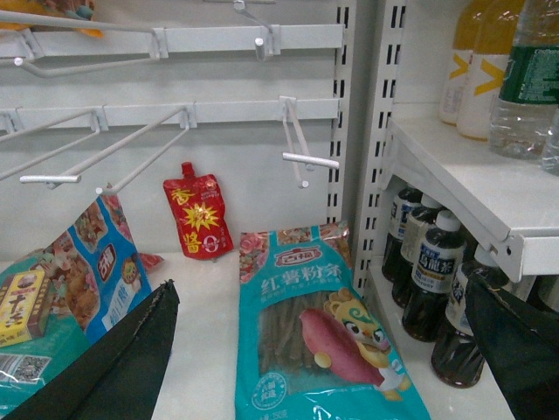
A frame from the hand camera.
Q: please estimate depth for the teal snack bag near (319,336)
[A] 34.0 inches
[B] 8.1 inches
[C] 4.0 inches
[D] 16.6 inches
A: D
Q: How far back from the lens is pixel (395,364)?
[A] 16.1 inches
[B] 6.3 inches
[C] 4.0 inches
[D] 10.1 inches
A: A
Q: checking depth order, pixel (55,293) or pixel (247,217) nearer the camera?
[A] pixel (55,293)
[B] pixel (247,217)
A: A
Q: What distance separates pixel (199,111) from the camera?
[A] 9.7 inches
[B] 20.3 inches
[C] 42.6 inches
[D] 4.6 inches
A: B
